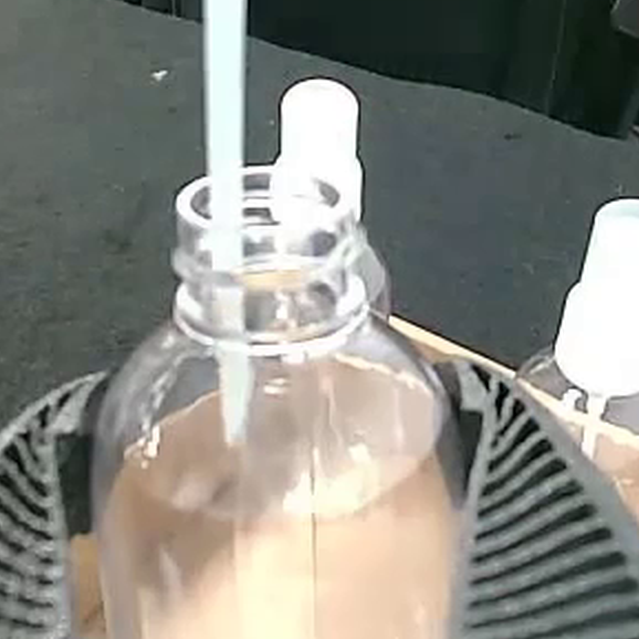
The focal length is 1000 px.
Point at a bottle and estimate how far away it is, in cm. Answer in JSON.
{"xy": [279, 545], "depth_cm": 10.9}
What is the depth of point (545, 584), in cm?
9.1
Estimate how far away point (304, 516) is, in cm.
10.9
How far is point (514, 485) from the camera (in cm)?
10.2
